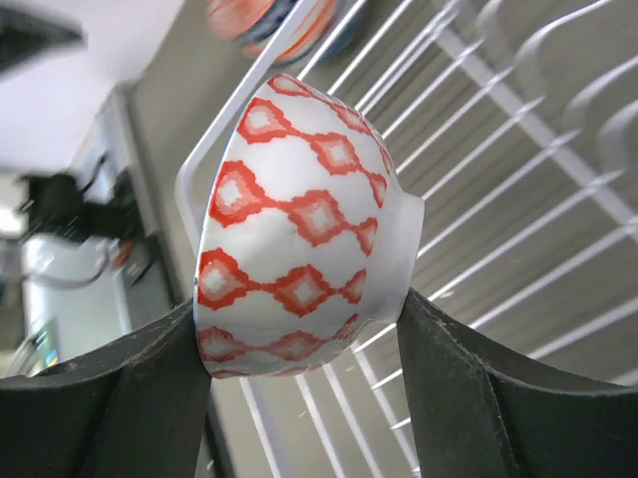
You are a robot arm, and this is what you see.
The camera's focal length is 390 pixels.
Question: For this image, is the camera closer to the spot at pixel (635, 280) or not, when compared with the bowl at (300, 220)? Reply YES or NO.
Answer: NO.

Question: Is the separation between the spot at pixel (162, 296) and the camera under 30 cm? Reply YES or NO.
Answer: NO.

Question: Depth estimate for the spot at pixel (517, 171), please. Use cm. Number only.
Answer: 25.3

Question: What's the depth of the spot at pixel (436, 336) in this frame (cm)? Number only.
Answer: 9.6

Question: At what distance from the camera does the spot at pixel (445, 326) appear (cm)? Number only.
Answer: 10.1

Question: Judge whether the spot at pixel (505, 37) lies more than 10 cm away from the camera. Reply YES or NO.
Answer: YES.

